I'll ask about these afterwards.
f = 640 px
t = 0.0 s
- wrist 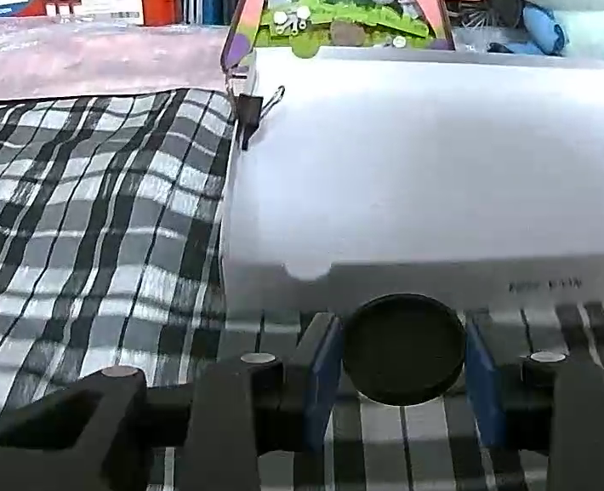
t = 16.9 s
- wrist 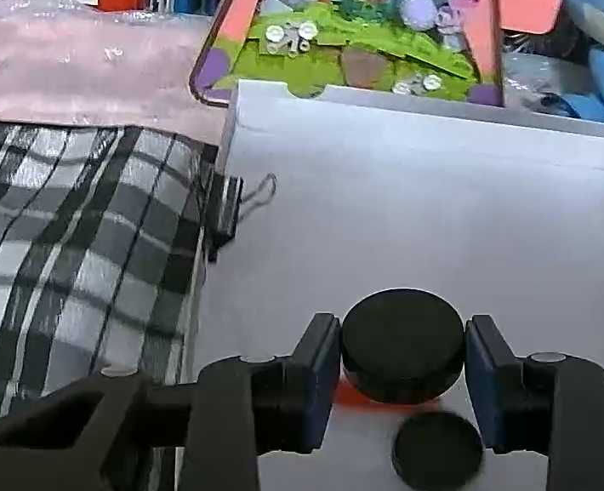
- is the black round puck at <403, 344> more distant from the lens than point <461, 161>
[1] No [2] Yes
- 1
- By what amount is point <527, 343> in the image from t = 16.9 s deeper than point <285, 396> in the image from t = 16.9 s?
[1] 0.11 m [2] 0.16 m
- 2
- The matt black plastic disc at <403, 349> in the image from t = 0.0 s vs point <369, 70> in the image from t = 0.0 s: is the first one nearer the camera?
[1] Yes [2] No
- 1
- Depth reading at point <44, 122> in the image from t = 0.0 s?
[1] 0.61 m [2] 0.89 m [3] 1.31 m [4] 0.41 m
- 4
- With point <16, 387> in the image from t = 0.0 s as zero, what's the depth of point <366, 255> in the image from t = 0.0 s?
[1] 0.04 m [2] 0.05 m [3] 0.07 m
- 3
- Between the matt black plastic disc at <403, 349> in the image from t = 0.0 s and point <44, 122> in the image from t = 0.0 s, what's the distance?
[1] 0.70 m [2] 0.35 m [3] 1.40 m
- 2
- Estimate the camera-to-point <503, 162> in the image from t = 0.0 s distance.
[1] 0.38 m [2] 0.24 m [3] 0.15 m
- 1
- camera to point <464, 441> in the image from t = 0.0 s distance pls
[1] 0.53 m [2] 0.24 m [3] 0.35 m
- 2
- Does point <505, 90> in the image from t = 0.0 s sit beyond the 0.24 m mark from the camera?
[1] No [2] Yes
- 2
